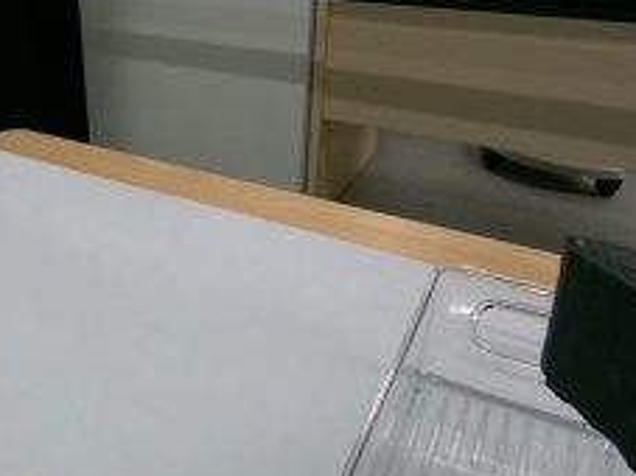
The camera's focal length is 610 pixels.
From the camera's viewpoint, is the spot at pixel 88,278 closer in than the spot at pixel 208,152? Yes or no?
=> yes
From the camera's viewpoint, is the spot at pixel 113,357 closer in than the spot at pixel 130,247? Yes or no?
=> yes
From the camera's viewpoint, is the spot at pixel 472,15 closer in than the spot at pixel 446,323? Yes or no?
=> no
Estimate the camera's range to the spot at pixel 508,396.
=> 34.0 centimetres
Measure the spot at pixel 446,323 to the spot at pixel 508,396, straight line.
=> 4.7 centimetres
